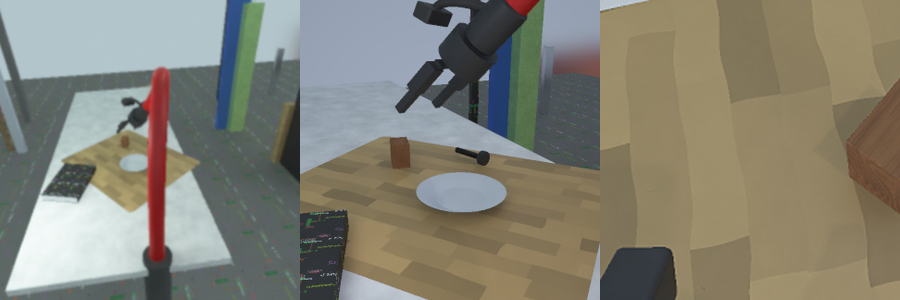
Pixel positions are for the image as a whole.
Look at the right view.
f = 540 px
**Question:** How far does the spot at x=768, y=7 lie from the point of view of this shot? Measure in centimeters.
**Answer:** 32.7 centimeters

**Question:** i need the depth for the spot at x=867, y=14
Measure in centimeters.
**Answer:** 31.1 centimeters

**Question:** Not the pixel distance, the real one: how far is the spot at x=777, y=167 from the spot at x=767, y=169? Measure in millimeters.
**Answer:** 6 millimeters

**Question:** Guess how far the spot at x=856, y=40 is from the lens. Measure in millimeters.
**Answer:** 306 millimeters

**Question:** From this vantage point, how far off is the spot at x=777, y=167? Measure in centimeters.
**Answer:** 28.7 centimeters

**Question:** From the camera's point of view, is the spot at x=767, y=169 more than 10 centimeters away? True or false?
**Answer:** True

